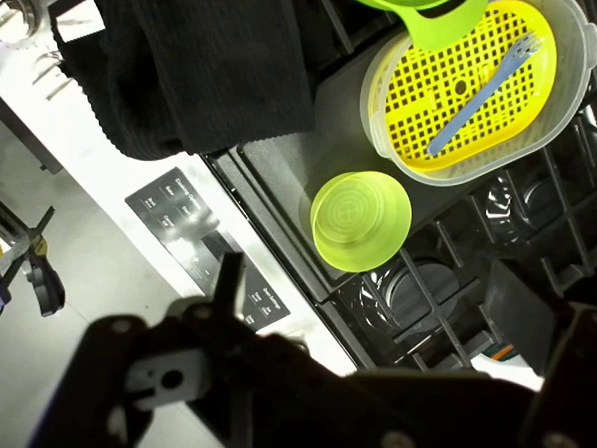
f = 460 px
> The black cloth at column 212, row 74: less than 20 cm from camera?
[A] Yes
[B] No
B
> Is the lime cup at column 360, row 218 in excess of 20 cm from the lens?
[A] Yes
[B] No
A
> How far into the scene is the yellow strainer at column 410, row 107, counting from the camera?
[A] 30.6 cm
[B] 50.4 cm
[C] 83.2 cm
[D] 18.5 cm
B
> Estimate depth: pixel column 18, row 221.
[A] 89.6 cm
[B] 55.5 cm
B
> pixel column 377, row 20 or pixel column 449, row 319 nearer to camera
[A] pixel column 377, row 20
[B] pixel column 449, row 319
A
